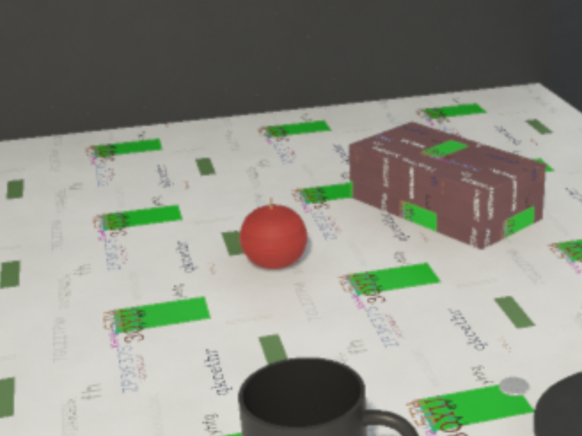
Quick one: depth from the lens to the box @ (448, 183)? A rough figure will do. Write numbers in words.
ninety-seven centimetres
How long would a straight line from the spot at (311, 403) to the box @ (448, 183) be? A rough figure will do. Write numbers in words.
thirty-six centimetres
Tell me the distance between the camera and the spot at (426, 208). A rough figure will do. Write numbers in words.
one hundred centimetres
